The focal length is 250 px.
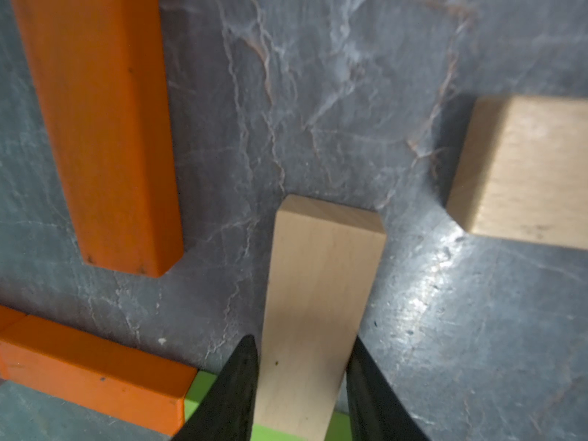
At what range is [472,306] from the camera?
8.4 cm

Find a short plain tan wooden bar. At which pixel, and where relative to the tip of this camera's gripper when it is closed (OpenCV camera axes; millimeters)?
(322, 275), offset (4, -33, -25)

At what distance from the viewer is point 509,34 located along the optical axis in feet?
0.20

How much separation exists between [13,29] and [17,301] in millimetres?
99

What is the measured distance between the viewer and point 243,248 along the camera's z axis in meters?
0.09

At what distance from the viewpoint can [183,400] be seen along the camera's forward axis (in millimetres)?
106

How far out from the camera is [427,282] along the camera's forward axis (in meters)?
0.08

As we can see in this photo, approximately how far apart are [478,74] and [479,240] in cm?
4.6

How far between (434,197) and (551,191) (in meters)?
0.03

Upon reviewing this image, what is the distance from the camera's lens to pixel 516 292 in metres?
0.08

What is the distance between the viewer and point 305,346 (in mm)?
81

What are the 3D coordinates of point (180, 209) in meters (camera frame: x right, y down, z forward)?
(-0.040, -0.004, 0.087)

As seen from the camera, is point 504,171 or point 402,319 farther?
point 402,319

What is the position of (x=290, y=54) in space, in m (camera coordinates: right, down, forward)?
(-0.001, -0.043, 0.068)

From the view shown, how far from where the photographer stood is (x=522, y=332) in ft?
0.28

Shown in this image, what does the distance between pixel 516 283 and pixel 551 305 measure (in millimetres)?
15

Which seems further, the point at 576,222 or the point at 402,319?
the point at 402,319
